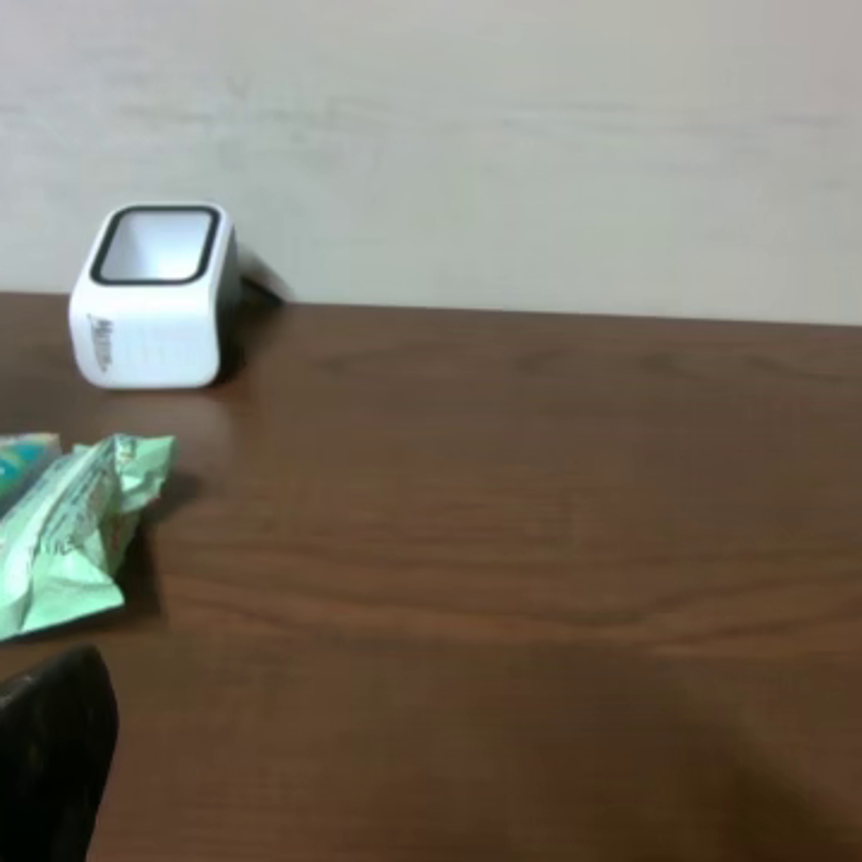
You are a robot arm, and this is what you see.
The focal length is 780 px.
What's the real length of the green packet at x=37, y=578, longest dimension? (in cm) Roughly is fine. 10 cm
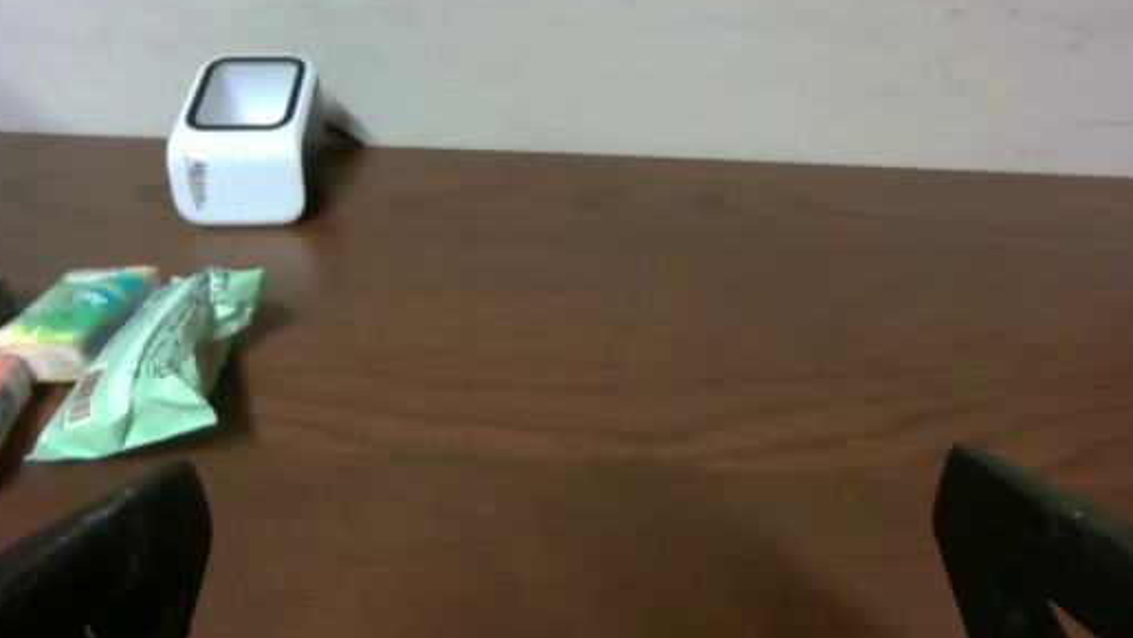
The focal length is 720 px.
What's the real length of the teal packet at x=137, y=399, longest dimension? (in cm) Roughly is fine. 10 cm
